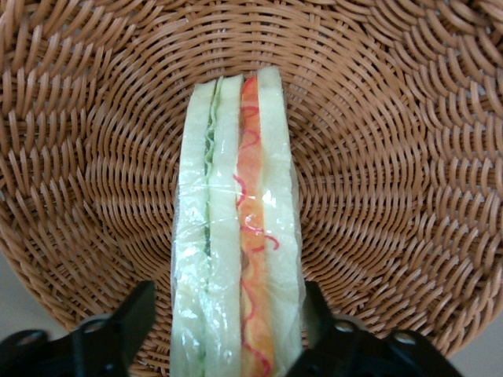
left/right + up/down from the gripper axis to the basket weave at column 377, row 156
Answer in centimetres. 8.7 to the right / 7.0 up
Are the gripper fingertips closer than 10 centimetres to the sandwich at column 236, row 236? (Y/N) Y
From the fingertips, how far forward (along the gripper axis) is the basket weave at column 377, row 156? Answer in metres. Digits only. 0.030
